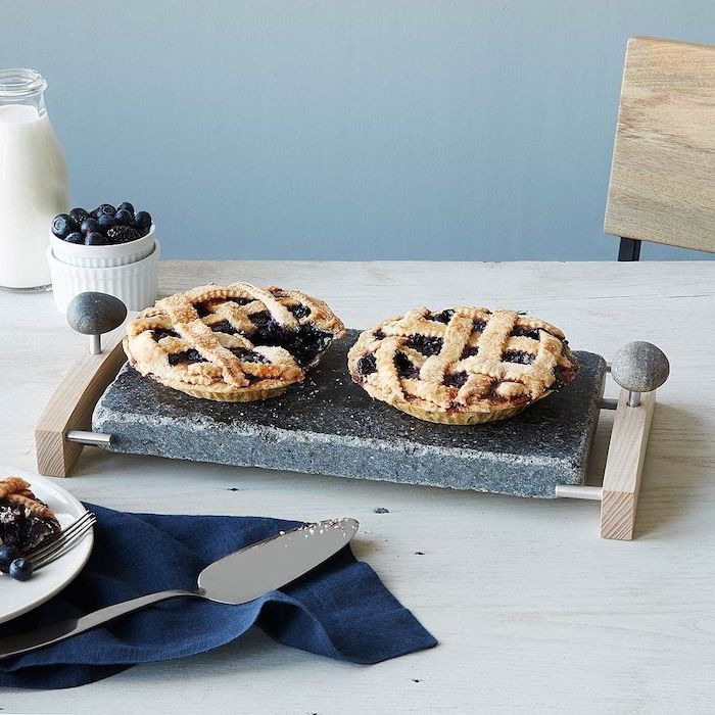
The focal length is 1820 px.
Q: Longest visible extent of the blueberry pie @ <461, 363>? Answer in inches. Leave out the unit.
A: 6.1
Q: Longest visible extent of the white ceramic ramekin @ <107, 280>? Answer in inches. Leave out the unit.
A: 3.4
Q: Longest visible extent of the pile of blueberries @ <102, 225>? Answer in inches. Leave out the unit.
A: 3.1
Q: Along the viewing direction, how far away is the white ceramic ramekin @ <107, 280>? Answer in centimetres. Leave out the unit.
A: 147.2
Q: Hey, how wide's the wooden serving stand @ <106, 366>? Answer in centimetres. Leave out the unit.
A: 40.5
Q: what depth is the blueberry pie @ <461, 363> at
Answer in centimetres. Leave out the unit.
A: 123.6
